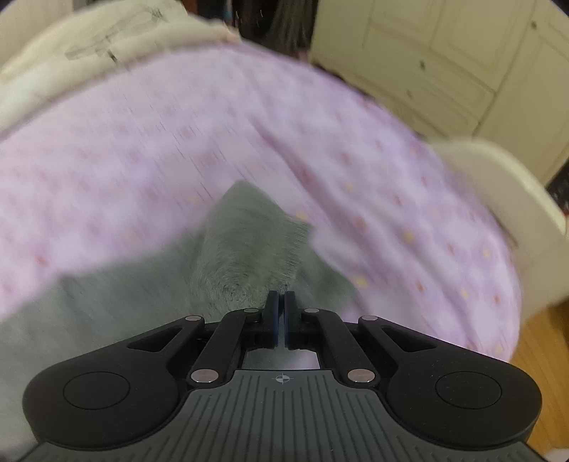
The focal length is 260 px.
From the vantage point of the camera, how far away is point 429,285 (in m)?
0.237

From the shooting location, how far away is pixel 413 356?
6.1cm

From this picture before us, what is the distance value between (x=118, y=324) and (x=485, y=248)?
385 millimetres

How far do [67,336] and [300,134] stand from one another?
14.19 inches

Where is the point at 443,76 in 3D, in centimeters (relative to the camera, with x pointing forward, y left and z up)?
(102.8, -82.7, 85.2)

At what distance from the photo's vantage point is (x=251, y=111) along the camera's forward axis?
38.2cm

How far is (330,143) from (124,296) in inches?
12.04

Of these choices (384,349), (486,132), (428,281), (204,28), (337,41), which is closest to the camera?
(384,349)

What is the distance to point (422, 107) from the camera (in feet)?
4.030

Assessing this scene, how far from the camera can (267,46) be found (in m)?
1.677

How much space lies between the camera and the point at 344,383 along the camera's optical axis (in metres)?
0.055

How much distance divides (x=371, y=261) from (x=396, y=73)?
58.94 inches

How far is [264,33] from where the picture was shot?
1.674 m

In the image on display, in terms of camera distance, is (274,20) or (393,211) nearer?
(393,211)

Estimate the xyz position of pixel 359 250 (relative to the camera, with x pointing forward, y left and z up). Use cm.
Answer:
(25.6, -7.2, -1.1)

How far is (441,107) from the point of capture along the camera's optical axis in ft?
3.717

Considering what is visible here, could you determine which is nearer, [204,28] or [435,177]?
[435,177]
